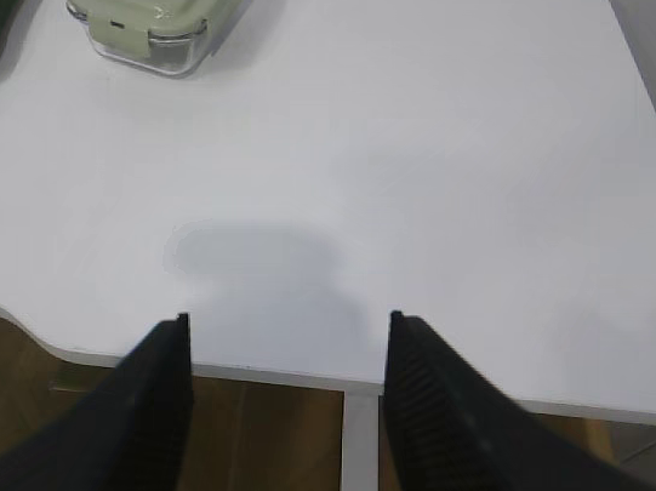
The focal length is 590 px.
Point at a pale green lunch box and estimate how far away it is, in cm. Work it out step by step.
Position in the image: (157, 17)
Endpoints: (78, 19), (232, 19)
Apparent size = 232 − 78 = 154 px
Actual size ≈ 11.0 cm
Depth = focal length × actual size / apparent size = 590 × 11.0 / 154 = 42.1 cm
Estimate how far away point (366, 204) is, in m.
0.398
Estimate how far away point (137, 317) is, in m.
0.339
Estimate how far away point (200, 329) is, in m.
0.337
